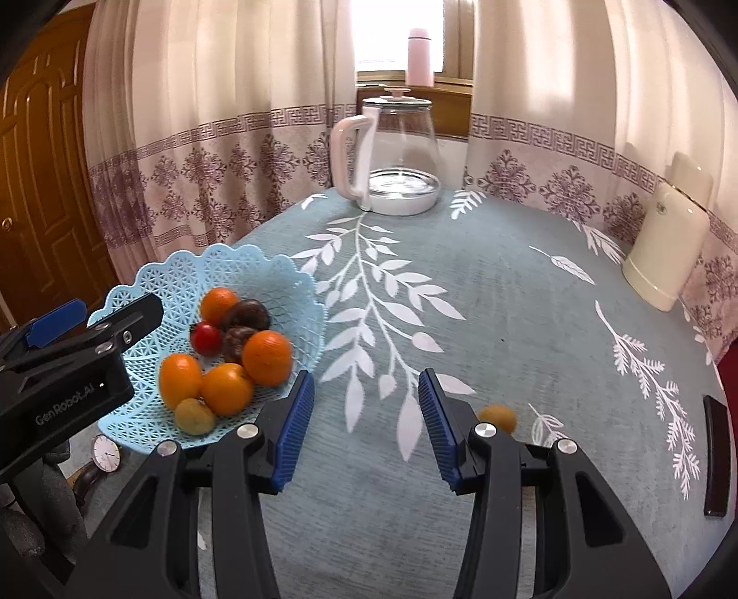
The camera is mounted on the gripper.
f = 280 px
For this image, is the light blue lattice basket located at (184, 268) less than 0.4 metres away from the camera? True or false?
Answer:
True
Distance, the red tomato located at (205, 338) to the spot at pixel (294, 82) in meters? Tell me briefly.
Answer:
My estimate is 0.621 metres.
As seen in the photo, which lies farther from the camera: the small yellow-orange fruit located at (498, 417) or the pink handle located at (341, 156)? Tell me briefly.
Answer:
The pink handle is farther.
Along the viewing direction, how far away is the red tomato located at (205, 338) in meters? Tell me briefly.
Answer:
Roughly 0.209 metres.
Give me the direct distance from the small yellow fruit located at (194, 415) to the pink handle located at (341, 156). (in meters) Tell me briefly.
Answer:
About 0.366 metres.
Not the pixel distance, the real one: how far is the small yellow-orange fruit located at (498, 417) from the light blue lattice basket located at (184, 268) in meters? Tell me briefly.
Answer:
Estimated: 0.313 metres.
From this vantage point, how far off is the small yellow fruit located at (194, 415) in meters? Tell me briefly.
Answer:
That's 0.150 metres.
